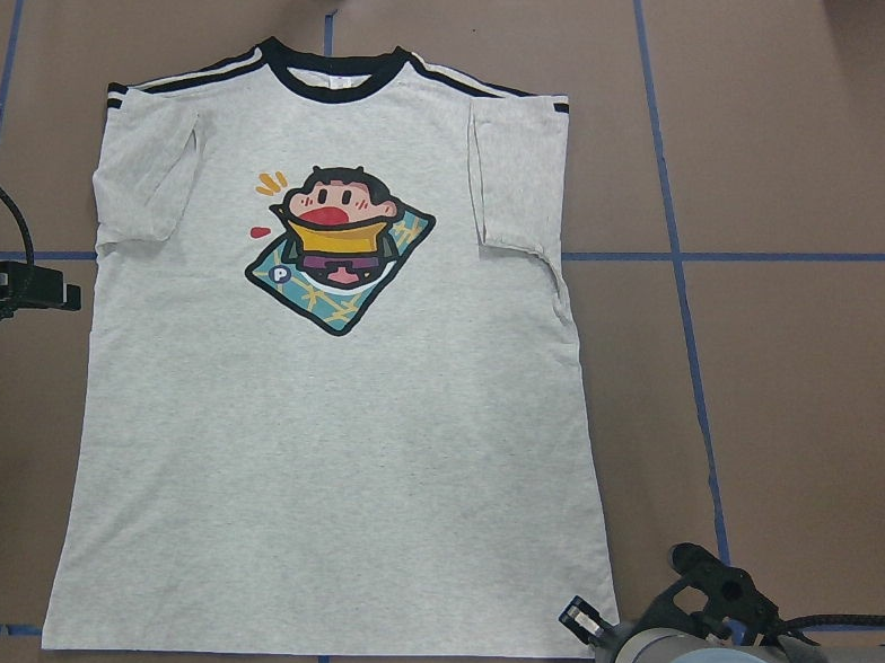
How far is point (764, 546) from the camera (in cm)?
79.1
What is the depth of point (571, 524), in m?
0.793
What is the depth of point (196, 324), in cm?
86.5
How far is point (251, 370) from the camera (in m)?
0.850
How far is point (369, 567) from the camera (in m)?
0.778
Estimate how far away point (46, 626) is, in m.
0.752
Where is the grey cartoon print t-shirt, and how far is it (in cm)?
(330, 396), 83.9 cm
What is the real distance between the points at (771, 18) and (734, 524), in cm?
67.1
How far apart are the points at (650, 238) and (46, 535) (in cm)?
73.2
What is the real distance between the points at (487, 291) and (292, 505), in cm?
32.0
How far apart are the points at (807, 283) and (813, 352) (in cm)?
8.6
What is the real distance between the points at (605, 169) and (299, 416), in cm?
47.3
